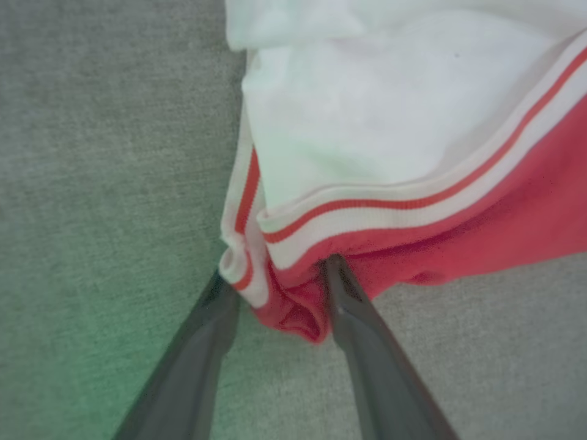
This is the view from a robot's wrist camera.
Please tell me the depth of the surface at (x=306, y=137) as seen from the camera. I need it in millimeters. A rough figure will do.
Around 97 mm.
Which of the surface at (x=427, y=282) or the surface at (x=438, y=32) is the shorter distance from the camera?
The surface at (x=438, y=32).
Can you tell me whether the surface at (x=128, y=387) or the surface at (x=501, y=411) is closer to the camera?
The surface at (x=128, y=387).
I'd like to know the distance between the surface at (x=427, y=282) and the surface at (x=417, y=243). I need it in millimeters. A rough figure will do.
Around 21 mm.
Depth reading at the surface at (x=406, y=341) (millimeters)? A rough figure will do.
Around 128 mm.
